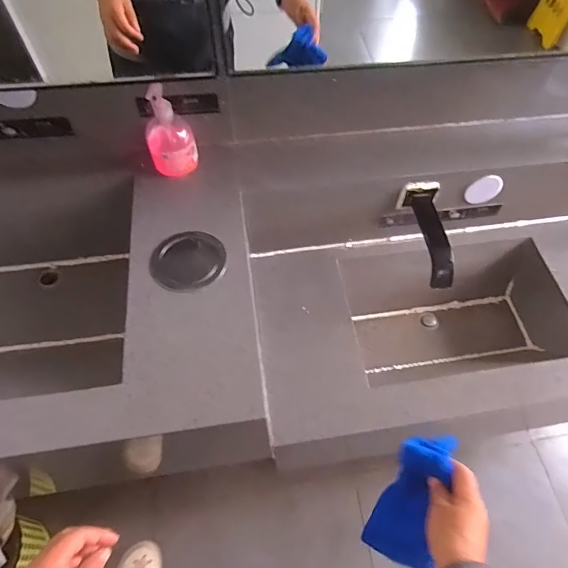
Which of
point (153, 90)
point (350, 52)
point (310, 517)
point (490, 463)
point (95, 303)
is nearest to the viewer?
point (153, 90)

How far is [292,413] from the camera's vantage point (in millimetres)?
792

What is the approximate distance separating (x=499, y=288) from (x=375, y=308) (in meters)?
0.333

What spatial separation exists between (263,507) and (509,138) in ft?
3.754

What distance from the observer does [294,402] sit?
798mm

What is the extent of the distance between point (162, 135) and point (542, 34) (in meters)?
2.336

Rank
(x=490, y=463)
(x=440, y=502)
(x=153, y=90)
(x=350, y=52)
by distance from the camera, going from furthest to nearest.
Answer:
(x=350, y=52) → (x=490, y=463) → (x=153, y=90) → (x=440, y=502)

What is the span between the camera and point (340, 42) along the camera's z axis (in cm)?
240.4

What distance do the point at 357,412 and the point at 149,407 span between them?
37.6cm

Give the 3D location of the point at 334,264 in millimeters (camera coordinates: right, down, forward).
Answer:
(119, -46, 980)

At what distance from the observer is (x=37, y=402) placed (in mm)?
639

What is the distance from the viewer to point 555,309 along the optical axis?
935mm

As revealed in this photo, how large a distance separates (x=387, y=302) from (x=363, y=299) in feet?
0.244

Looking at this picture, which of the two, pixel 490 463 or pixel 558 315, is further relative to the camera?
pixel 490 463

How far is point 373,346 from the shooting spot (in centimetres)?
109.0

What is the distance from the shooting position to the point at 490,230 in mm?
1010

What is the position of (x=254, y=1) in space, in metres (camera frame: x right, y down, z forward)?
(-0.076, -0.732, 1.119)

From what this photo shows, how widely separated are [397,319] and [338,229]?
291mm

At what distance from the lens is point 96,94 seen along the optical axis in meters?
1.079

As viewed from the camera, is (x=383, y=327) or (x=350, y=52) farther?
(x=350, y=52)

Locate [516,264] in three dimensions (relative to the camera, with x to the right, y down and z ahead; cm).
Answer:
(58.5, -4.8, 104.0)

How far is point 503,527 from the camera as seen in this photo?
126.9 cm

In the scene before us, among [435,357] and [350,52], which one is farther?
[350,52]
